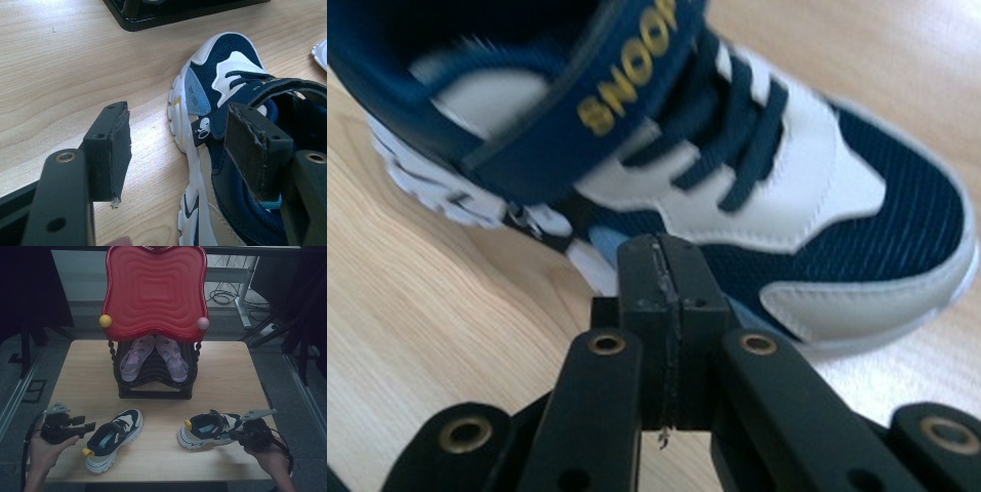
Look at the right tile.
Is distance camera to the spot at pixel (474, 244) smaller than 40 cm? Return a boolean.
True

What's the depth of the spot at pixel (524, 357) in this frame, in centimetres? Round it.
From the lens, the spot at pixel (524, 357) is about 16 cm away.

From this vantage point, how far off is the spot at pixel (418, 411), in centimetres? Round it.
Along the camera's viewing axis, the spot at pixel (418, 411) is 16 cm out.

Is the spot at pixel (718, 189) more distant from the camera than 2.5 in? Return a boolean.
True

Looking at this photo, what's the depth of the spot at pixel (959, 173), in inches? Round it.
The camera is separated from the spot at pixel (959, 173) by 7 in.

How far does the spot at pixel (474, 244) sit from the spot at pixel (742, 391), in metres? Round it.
The distance separating the spot at pixel (742, 391) and the spot at pixel (474, 244) is roughly 0.14 m.

